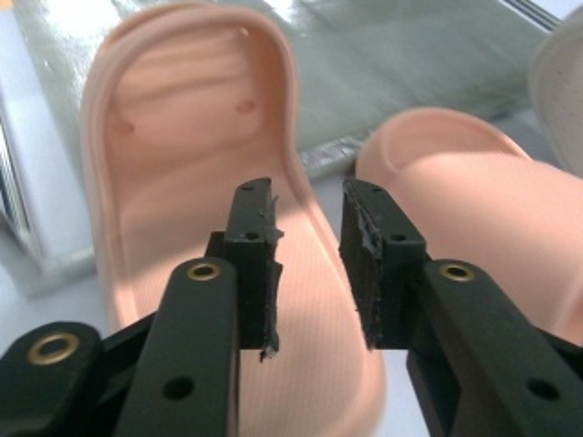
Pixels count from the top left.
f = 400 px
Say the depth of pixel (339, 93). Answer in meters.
0.274 m
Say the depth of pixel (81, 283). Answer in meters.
0.171 m
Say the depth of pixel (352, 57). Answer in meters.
0.302 m
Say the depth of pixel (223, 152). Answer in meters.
0.212 m
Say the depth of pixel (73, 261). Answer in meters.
0.170 m
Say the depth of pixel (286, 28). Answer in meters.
0.313 m
